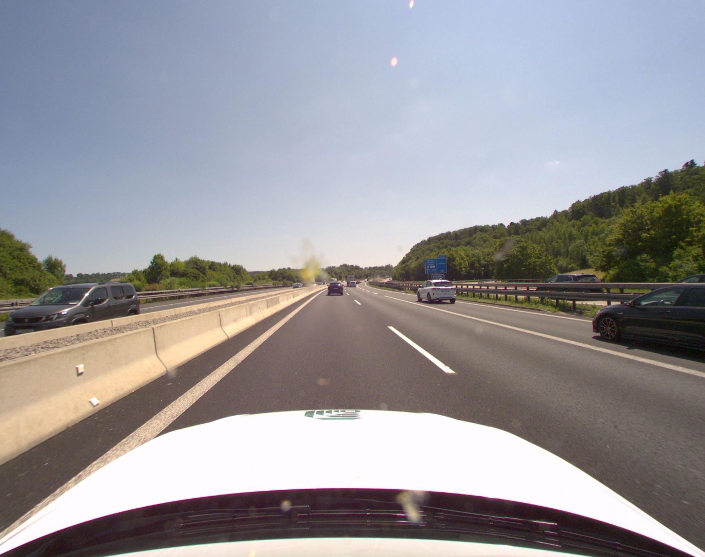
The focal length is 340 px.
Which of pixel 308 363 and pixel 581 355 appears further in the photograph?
pixel 581 355

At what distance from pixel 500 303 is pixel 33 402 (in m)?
23.8

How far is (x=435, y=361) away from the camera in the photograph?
6.64m

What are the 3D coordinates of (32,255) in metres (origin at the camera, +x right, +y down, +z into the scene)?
(-48.84, -3.41, 48.71)

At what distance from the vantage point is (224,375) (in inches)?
220

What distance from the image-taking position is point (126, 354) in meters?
4.86

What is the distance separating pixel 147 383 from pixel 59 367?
5.00 feet

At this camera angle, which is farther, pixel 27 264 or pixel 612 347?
pixel 27 264

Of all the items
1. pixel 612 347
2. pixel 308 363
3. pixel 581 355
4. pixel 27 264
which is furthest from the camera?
pixel 27 264

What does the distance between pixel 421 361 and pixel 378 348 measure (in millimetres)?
1442

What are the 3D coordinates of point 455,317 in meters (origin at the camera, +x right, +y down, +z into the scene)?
(4.22, 1.63, 14.88)

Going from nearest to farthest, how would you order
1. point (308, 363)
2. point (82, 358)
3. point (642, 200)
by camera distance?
point (82, 358), point (308, 363), point (642, 200)

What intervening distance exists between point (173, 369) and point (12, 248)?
59324 mm

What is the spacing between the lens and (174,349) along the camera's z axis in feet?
20.8

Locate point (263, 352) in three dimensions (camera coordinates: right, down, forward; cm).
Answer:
(-200, 161, 747)

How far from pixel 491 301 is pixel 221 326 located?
2021 centimetres

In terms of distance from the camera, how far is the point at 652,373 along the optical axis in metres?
5.97

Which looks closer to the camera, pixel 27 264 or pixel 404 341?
pixel 404 341

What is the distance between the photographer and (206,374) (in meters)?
5.63

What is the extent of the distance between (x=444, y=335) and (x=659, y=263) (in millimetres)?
33716

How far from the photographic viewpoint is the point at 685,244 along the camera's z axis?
103ft

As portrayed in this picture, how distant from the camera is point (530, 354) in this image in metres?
7.32

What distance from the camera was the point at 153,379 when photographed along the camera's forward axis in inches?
206
